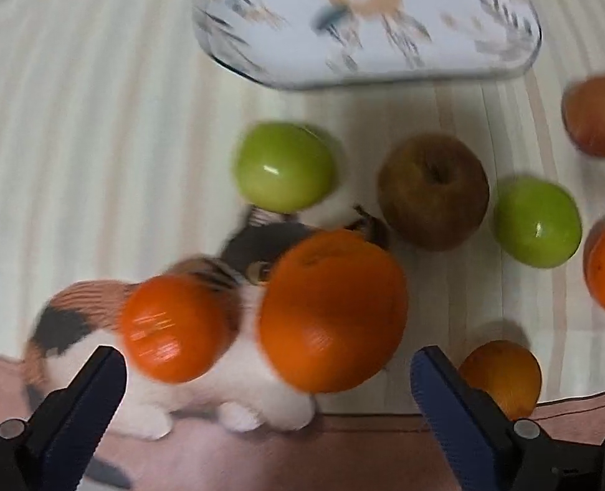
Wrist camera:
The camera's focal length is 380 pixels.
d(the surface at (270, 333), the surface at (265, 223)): 3.6 inches.
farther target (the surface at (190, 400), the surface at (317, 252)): The surface at (190, 400).
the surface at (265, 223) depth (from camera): 9.7 inches.
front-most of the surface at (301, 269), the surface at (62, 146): The surface at (301, 269).
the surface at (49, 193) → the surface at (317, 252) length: 8.7 inches.
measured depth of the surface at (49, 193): 10.0 inches.
